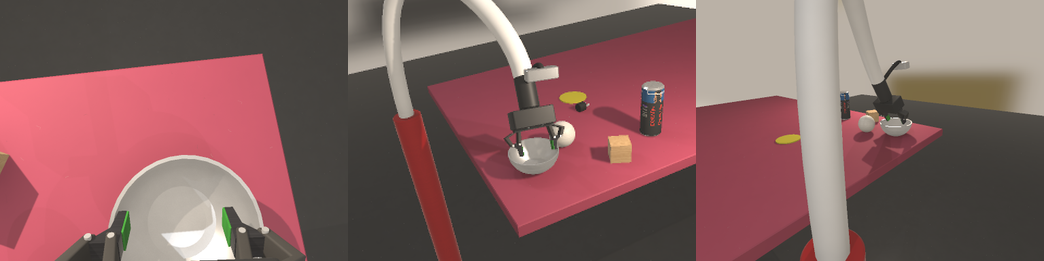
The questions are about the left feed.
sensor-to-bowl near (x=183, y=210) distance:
0.220 m
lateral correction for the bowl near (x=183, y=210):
0.008 m right
